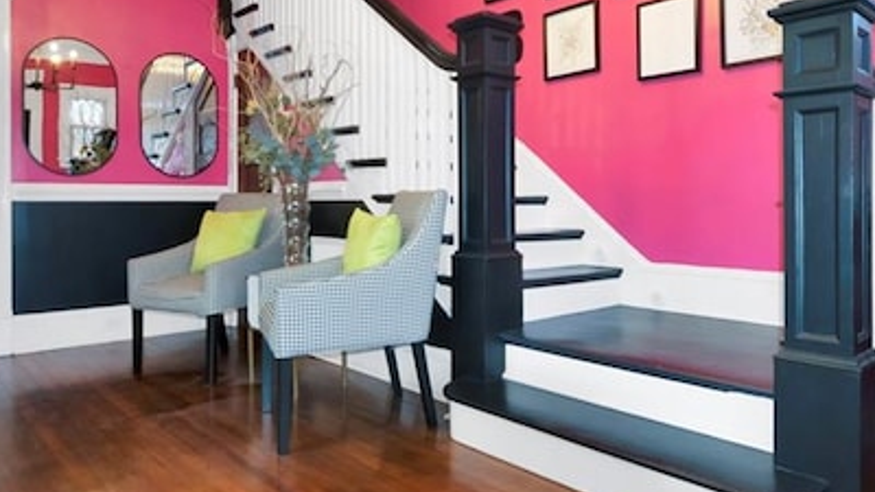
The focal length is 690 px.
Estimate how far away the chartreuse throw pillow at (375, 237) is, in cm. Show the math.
Endpoints: (356, 208), (356, 272)
Actual size ≈ 27.3 cm
Apparent size = 272 - 208 = 64 px
Depth = focal length · actual size / apparent size = 690 · 27.3 / 64 = 294.3 cm
